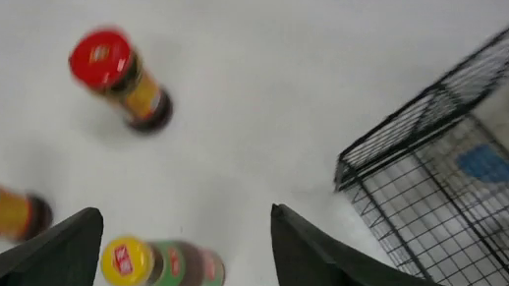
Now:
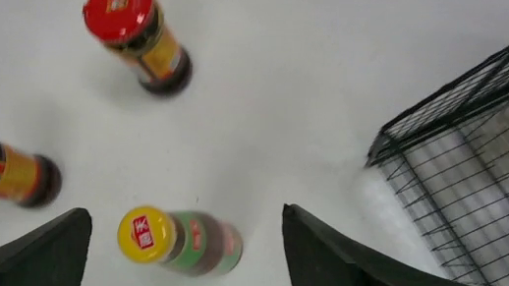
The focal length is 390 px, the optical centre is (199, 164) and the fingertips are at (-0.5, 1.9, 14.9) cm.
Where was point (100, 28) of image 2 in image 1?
[85, 74]
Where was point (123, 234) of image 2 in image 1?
[105, 262]
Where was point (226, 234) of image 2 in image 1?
[206, 260]
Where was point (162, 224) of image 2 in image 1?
[140, 252]
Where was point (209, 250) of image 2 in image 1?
[189, 275]
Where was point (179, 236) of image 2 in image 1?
[156, 262]
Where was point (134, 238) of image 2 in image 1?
[115, 265]
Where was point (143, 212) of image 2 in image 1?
[123, 242]
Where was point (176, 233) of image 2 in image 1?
[153, 260]
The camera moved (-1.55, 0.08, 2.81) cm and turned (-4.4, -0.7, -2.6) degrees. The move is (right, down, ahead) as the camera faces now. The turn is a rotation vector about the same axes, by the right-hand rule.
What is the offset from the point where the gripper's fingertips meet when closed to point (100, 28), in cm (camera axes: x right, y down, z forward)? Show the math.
Match in image 1: (85, 74)
Lens distortion: small, but the shift is too small to rely on once the turn is undone
Estimated depth ~ 33.5 cm
Right of the camera = (x - centre x) * depth / focal length = (100 - 199) * 33.5 / 390 = -8.5 cm
Down from the camera = (y - centre y) * depth / focal length = (28 - 164) * 33.5 / 390 = -11.7 cm
From the fingertips = (right, down, depth) - fingertips = (-8.5, -11.7, 33.5) - (-0.5, 1.9, 14.9) = (-8.0, -13.6, 18.6) cm
Between the fingers? no
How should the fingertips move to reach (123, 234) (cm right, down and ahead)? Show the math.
Match in image 1: (105, 262)
Lens distortion: small
With the camera's turn undone = (105, 262) rotated by (4.4, 0.7, 2.6) degrees = (108, 226)
Parallax in x = 108 - 123 = -15 px
Pixels from centre = 108 - 199 = -91 px
Depth = (focal length * move right - pixels from centre * move ahead) / parallax = (390 * (-1.55) - (-91) * 2.81) / (-15) = (-604.5 - (-255.71)) / (-15) = -348.79 / (-15) = 23.3 cm
Right of the camera = (x - centre x) * depth / focal length = (123 - 199) * 23.3 / 390 = -4.5 cm
Down from the camera = (y - centre y) * depth / focal length = (234 - 164) * 23.3 / 390 = 4.2 cm
From the fingertips = (right, down, depth) - fingertips = (-4.5, 4.2, 23.3) - (-0.5, 1.9, 14.9) = (-4.0, 2.3, 8.4) cm
Between the fingers? no
